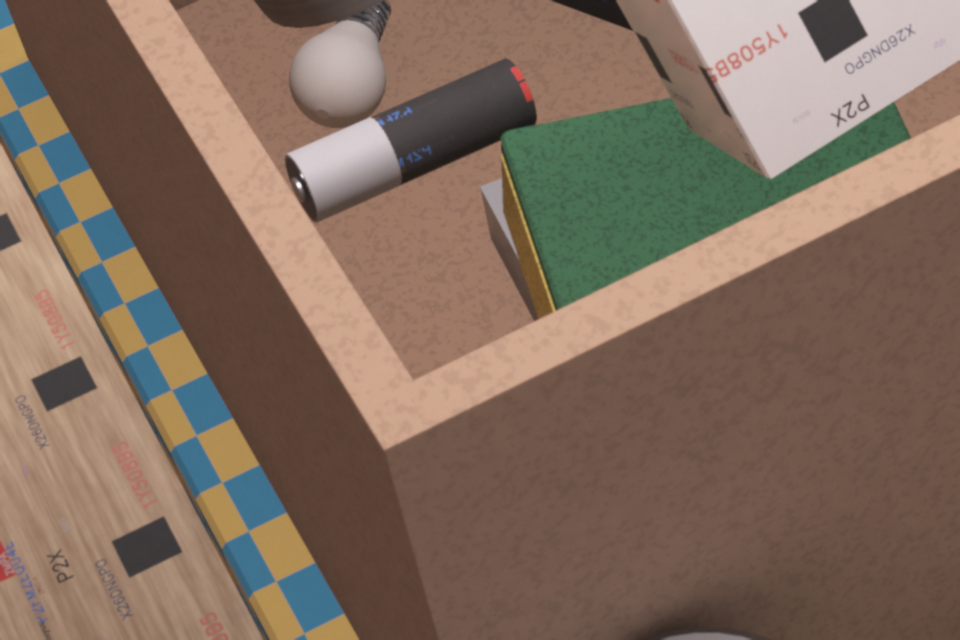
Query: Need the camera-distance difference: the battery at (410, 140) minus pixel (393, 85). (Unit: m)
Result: -0.19 m
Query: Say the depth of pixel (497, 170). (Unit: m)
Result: 0.86 m
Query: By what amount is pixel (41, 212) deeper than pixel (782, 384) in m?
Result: 0.32 m
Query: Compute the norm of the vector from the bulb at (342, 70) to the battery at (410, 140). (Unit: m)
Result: 0.16 m
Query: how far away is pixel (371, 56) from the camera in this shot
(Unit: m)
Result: 0.86 m
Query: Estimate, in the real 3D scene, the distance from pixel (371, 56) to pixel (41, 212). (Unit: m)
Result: 0.13 m
